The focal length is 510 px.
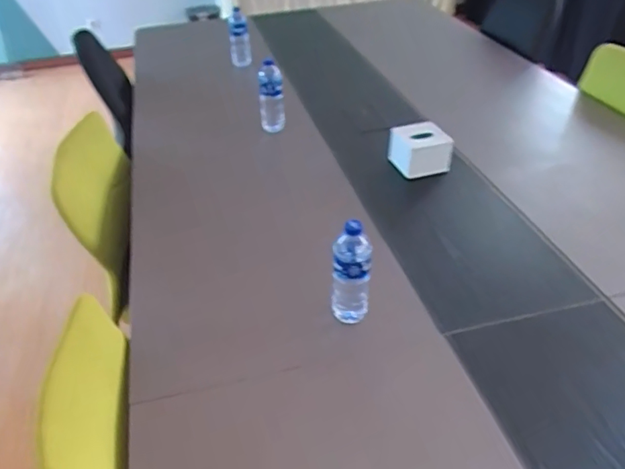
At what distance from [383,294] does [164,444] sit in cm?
48.4

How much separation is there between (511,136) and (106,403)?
1.446 m

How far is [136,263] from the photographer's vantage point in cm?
170.2

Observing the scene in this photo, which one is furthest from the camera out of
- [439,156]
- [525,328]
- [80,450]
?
[439,156]

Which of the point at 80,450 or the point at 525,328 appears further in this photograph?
the point at 525,328

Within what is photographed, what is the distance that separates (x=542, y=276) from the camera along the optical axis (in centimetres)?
108.6

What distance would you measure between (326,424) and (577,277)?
2.022ft

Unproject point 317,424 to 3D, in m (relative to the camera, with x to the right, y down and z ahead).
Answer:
(0.008, 0.297, 0.796)

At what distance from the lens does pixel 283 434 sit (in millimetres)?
764

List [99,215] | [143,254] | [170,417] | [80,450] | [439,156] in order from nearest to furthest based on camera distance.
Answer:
1. [80,450]
2. [170,417]
3. [439,156]
4. [99,215]
5. [143,254]

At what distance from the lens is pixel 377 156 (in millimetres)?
1413

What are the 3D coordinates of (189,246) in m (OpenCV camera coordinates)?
(-0.420, 0.042, 1.717)

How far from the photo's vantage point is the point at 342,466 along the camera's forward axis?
784 millimetres

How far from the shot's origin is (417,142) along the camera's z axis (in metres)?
1.365

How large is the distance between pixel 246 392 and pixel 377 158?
0.824 meters

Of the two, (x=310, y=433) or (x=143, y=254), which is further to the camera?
(x=143, y=254)

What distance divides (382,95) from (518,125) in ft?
1.726

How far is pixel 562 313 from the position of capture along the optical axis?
3.307ft

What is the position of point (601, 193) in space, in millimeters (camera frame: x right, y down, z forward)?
(790, -111, 1439)

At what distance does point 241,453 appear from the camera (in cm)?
75.0

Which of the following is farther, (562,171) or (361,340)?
(562,171)

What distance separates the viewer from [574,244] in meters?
1.427

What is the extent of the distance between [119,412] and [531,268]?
2.816 feet
